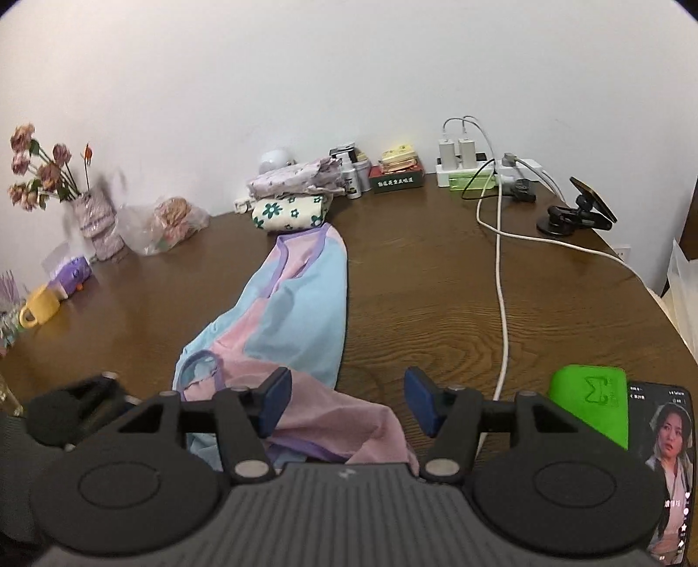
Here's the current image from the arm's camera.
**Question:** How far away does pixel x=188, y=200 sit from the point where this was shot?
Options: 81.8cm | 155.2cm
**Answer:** 81.8cm

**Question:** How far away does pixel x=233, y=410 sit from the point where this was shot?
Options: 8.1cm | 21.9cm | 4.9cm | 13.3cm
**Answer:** 8.1cm

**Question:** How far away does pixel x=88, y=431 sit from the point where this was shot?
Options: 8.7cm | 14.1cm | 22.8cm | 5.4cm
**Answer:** 14.1cm

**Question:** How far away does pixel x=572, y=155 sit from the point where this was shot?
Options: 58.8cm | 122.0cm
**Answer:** 58.8cm

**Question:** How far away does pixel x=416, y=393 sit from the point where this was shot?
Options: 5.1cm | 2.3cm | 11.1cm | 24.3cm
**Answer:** 11.1cm

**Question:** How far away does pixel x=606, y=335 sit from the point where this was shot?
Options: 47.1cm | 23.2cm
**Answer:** 23.2cm

